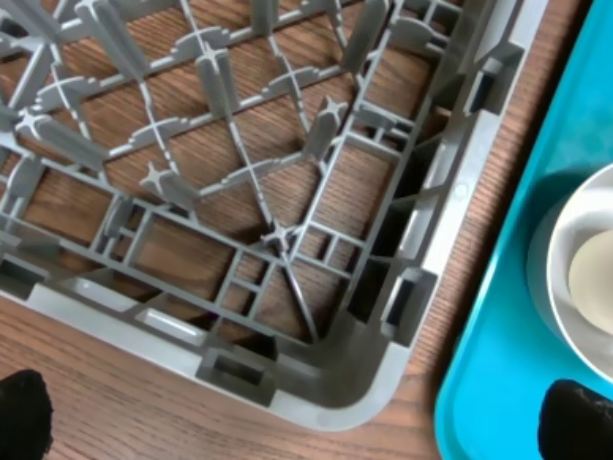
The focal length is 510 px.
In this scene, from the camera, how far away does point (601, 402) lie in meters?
0.082

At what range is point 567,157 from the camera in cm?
30.2

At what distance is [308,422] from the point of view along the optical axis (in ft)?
0.610

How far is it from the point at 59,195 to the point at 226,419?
0.154 metres

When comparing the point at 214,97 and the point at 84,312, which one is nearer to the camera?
the point at 84,312

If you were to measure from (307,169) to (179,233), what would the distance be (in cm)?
7.9

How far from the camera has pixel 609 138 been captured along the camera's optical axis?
1.000ft

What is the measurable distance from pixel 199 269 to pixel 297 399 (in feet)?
0.391

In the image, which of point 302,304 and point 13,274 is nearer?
point 13,274

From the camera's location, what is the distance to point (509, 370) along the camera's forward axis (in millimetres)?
295

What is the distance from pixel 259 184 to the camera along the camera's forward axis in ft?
0.938

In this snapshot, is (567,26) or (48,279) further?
(567,26)

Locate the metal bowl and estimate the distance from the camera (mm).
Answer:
[604,362], 277 mm

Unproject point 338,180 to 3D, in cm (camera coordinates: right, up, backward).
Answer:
(1.8, 2.8, -29.0)

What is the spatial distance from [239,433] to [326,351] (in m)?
0.075

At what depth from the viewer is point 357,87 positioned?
0.280m

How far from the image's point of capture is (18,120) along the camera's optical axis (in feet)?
0.864

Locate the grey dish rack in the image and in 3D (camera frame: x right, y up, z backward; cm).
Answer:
(263,120), at (-2.5, 6.2, -29.1)

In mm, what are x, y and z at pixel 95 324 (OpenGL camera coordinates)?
(-75, -34, -182)
